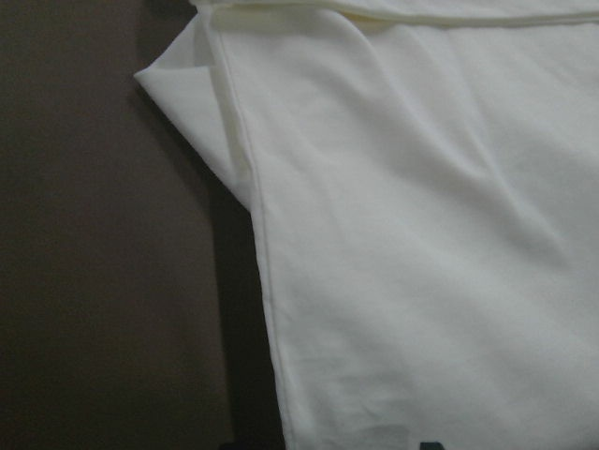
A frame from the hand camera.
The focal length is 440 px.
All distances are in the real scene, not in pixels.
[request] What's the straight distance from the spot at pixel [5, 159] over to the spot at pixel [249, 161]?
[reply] About 9.5 cm
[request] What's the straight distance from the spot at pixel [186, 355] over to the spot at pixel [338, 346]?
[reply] About 5.9 cm
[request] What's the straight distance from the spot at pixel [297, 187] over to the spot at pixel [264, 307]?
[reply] About 5.4 cm
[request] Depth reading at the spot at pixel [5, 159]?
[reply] About 17.0 cm
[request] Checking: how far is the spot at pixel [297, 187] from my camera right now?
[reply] About 18.9 cm
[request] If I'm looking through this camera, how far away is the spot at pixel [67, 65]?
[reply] About 18.6 cm
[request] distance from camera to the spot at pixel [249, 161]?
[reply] About 18.4 cm
